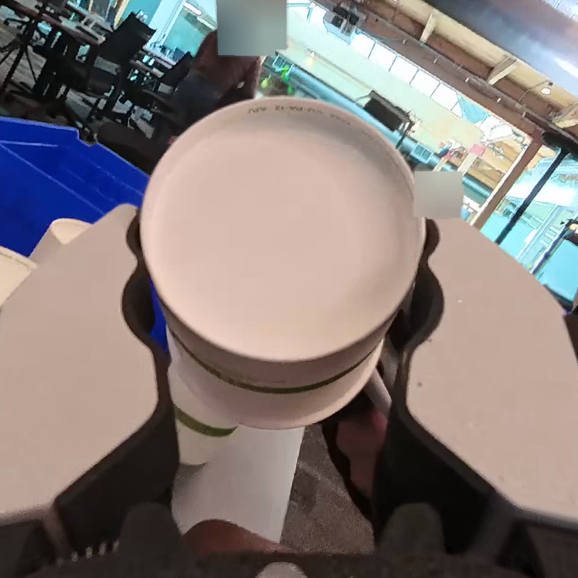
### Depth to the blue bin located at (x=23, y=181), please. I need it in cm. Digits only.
44.3

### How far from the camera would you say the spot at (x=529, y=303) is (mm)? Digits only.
92

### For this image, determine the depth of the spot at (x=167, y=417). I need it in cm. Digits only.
7.4

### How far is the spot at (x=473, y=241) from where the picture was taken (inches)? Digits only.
4.2

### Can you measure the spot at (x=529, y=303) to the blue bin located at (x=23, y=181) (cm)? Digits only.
45.9

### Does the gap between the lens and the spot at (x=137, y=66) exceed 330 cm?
Yes

